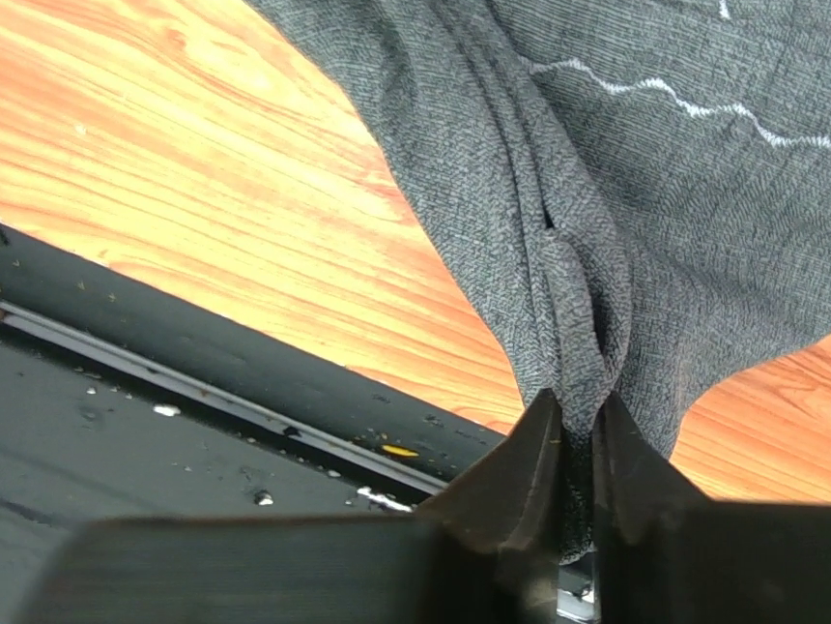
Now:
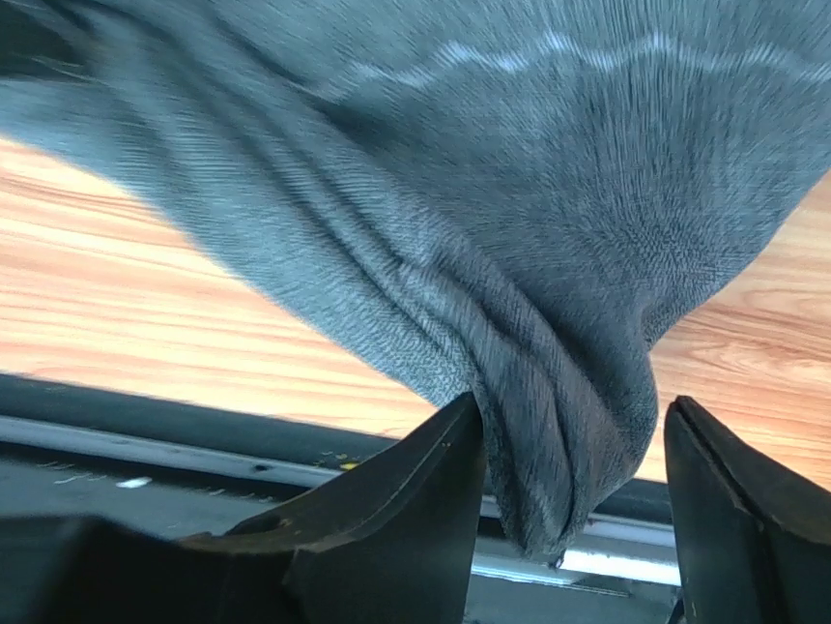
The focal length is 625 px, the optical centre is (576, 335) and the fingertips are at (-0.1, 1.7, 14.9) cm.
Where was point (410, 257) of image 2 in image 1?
[560, 226]
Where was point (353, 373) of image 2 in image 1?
[451, 341]
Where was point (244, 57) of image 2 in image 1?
[483, 4]
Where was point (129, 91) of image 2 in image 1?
[389, 2]
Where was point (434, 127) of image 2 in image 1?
[599, 128]
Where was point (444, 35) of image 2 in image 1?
[653, 61]
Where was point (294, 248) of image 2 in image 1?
[478, 179]
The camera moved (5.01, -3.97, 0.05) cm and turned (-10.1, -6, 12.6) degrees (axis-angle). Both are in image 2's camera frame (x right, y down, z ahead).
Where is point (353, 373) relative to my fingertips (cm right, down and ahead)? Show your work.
Same point in image 1: (451, 341)
Lens distortion: small
With the camera's turn undone = (451, 341) rotated by (10.1, 6, -12.6) degrees = (509, 251)
Parallax in x = 509 − 353 = 156 px
Pixels from centre = 509 − 576 = -67 px
Depth = (focal length × move right − pixels from centre × move ahead) ÷ parallax = (625 × 5.01 − (-67) × 0.05) ÷ 156 = (3131.25 − (-3.35)) ÷ 156 = 3134.6 ÷ 156 = 20.1 cm
Right of the camera = (x − centre x) × depth ÷ focal length = (353 − 576) × 20.1 ÷ 625 = -7.2 cm
Down from the camera = (y − centre y) × depth ÷ focal length = (373 − 335) × 20.1 ÷ 625 = 1.2 cm
Offset = (right, down, depth) − fingertips = (-7.2, 1.2, 20.1) − (-0.1, 1.7, 14.9) = (-7.1, -0.5, 5.2) cm
Between the fingers? no
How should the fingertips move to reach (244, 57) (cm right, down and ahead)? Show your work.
Same point in image 1: (483, 4)
Lens distortion: small
With the camera's turn undone = (483, 4) rotated by (10.1, 6, -12.6) degrees = (453, -120)
Parallax in x = 453 − 244 = 209 px
Pixels from centre = 453 − 576 = -123 px
Depth = (focal length × move right − pixels from centre × move ahead) ÷ parallax = (625 × 5.01 − (-123) × 0.05) ÷ 209 = (3131.25 − (-6.15)) ÷ 209 = 3137.4 ÷ 209 = 15.0 cm
Right of the camera = (x − centre x) × depth ÷ focal length = (244 − 576) × 15.0 ÷ 625 = -8.0 cm
Down from the camera = (y − centre y) × depth ÷ focal length = (57 − 335) × 15.0 ÷ 625 = -6.7 cm
Offset = (right, down, depth) − fingertips = (-8.0, -6.7, 15.0) − (-0.1, 1.7, 14.9) = (-7.9, -8.4, 0.1) cm
Between the fingers? no
